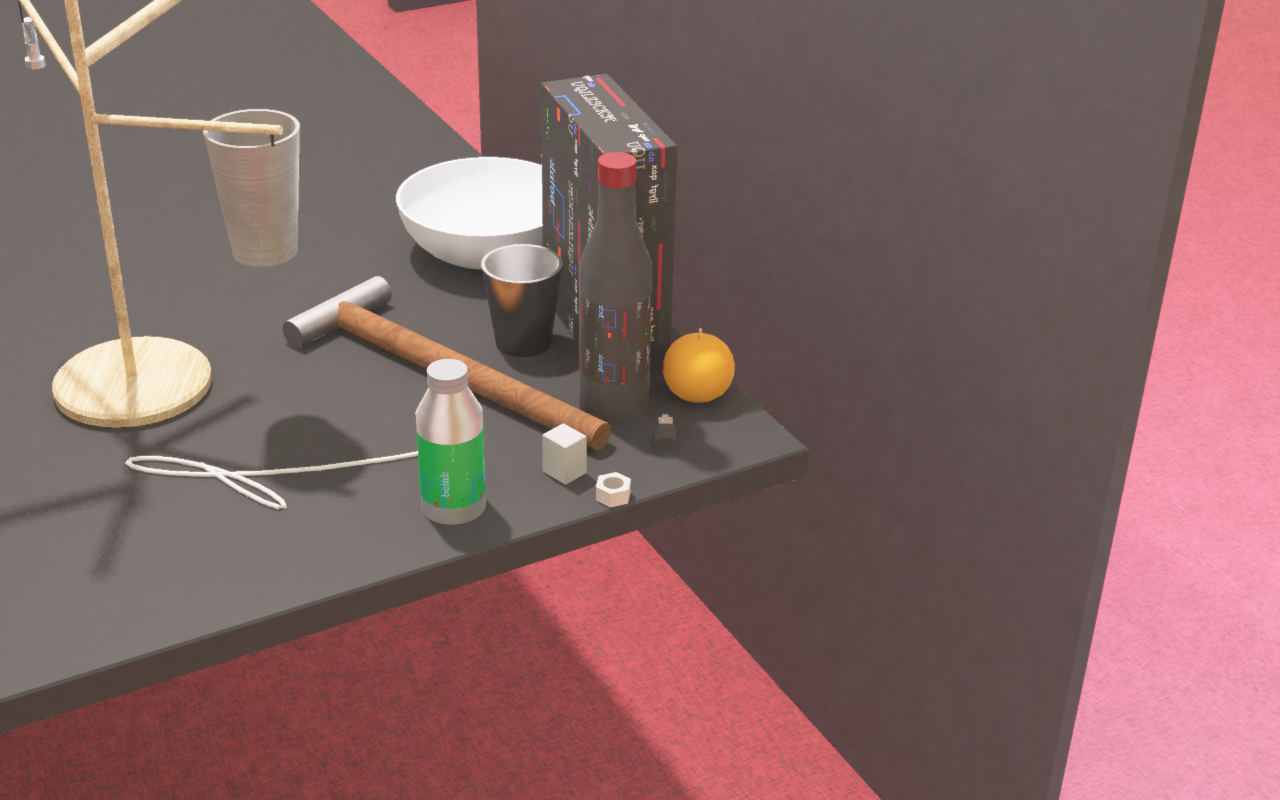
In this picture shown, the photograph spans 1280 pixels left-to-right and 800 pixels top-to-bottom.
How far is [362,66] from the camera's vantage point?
7.001ft

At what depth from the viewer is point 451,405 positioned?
4.296 ft

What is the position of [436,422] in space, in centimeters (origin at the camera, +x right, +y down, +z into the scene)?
(-15.3, 1.7, 131.1)

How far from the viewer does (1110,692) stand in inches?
94.80

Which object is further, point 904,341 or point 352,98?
point 352,98

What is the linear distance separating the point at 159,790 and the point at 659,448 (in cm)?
109.3

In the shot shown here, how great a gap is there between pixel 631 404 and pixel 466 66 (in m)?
2.93

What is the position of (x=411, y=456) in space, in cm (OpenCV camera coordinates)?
(-18.7, 4.6, 143.2)

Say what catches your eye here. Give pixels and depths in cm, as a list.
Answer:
- cup (258, 186): 135.5 cm

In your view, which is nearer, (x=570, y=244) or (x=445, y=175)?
(x=570, y=244)

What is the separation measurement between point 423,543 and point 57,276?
568 millimetres

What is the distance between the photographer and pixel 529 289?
4.994 ft

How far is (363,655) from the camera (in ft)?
8.01

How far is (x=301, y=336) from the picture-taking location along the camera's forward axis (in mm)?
1561

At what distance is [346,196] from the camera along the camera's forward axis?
1.83 meters

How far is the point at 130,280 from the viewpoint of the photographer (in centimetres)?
167.4

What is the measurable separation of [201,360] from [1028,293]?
31.03 inches

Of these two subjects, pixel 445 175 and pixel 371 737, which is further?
pixel 371 737
